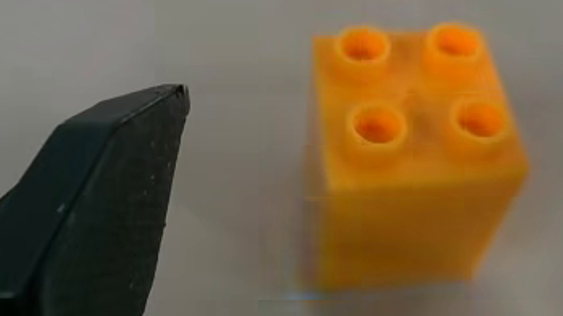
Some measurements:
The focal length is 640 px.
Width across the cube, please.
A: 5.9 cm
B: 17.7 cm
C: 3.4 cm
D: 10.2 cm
C
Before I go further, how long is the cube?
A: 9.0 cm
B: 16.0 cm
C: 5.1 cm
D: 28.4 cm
C
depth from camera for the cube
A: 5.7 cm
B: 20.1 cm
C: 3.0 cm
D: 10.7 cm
D
